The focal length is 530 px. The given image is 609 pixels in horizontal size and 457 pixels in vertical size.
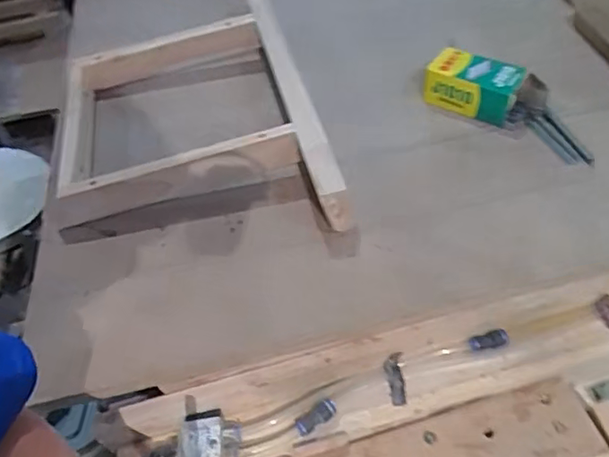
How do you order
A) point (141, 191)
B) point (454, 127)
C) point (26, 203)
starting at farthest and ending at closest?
point (26, 203) → point (454, 127) → point (141, 191)

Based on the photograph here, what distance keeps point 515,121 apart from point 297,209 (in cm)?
30.3

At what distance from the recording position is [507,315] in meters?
0.539

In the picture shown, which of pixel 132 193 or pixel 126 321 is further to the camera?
pixel 132 193

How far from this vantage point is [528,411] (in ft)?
1.691

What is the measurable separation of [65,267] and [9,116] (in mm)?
2038

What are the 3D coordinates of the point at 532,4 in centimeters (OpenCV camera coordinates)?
(38.1, -37.5, 86.9)

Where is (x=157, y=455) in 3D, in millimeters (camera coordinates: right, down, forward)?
(-134, 208, 498)

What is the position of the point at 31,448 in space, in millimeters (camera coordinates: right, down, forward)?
(-184, 149, 373)

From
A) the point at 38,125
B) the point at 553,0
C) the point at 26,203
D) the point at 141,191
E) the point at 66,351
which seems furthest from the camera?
the point at 38,125

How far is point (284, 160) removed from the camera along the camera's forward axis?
613mm

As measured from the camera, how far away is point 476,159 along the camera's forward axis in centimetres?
62.8

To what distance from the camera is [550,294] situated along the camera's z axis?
0.535 m

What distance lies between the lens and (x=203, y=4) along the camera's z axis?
96.7cm

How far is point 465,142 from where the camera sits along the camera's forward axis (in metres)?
0.643

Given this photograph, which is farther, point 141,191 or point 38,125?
point 38,125

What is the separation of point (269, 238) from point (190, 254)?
0.087 metres

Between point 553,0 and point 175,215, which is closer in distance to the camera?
point 175,215

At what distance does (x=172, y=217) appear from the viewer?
618mm

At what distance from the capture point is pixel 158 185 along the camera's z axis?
60.1 cm

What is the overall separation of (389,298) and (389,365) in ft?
0.238

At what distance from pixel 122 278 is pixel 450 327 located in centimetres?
34.6

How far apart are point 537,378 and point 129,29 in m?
0.942
